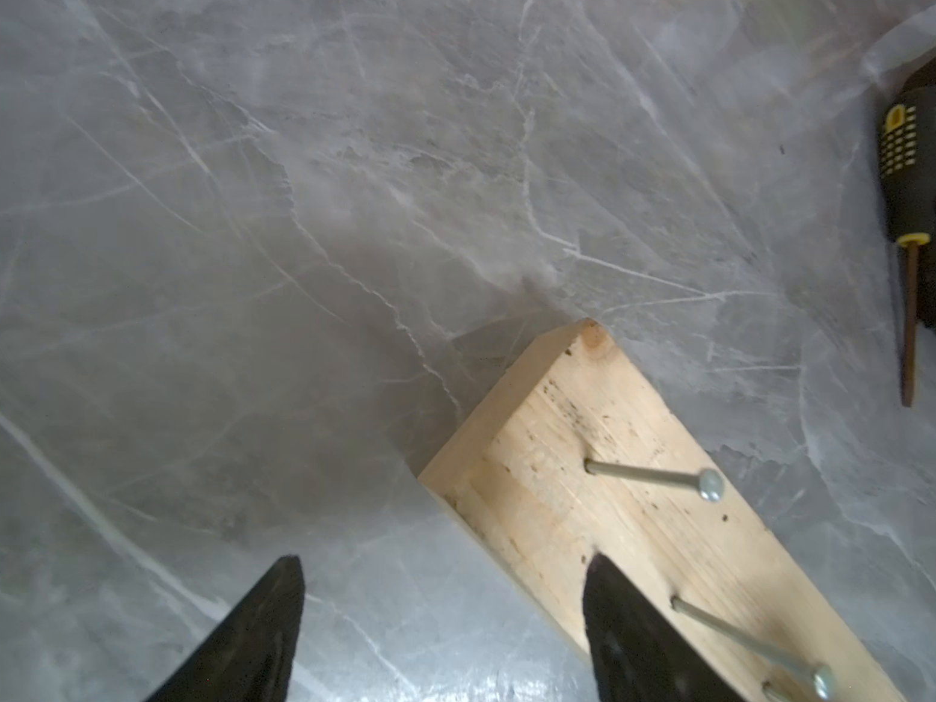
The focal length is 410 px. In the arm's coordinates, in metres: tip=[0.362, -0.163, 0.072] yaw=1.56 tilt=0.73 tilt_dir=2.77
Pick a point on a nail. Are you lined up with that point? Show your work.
Nail: at (706, 481)
Going straight down, the gripper lands at: (394, 531)
Error right in the image ≈ 0.054 m
Error up in the image ≈ 0.022 m
Image right, in the arm's axes = (cos(yaw), sin(yaw)) = (cos(1.56), sin(1.56)) = (0.011, 1.000)
Image up, in the arm's axes = (-sin(yaw), cos(yaw)) = (-1.000, 0.011)
Move = error right × image right + error up × image up = 0.054 × (0.011, 1.000) + 0.022 × (-1.000, 0.011) = (-0.021, 0.054) m
New position = tip + move = (0.362, -0.163) + (-0.021, 0.054) = (0.341, -0.109) m
Distance to move = √((-0.021)² + 0.054²) = 0.058 m
Lined up (within 0.02 m)? 0.058 ≥ 0.02, so no
